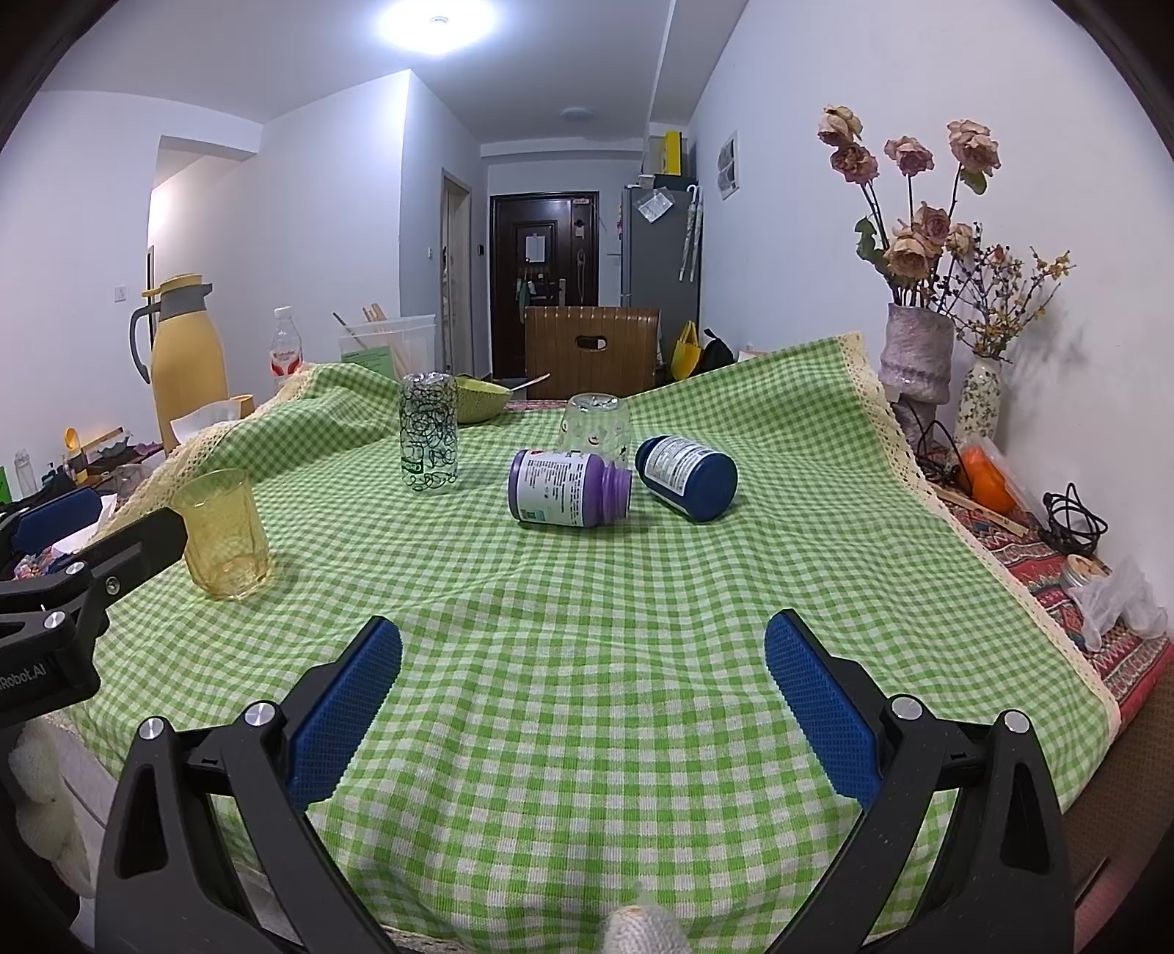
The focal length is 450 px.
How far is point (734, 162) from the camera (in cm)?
176.5
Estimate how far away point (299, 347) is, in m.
0.640
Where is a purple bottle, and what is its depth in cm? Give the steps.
Position in the image: (572, 488)
Edge pixels: (508, 483), (630, 494)
Size in the image = √((630 - 508)² + (494 - 483)²) = 122 px
Actual size ≈ 9.9 cm
Depth = focal length · actual size / size in the image = 450 · 9.9 / 122 = 36.5 cm
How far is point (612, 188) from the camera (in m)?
4.105
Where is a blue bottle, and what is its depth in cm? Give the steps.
Position in the image: (695, 478)
Edge pixels: (667, 503), (704, 445)
Size in the image = √((704 - 667)² + (503 - 445)²) = 69 px
Actual size ≈ 6.1 cm
Depth = focal length · actual size / size in the image = 450 · 6.1 / 69 = 39.8 cm
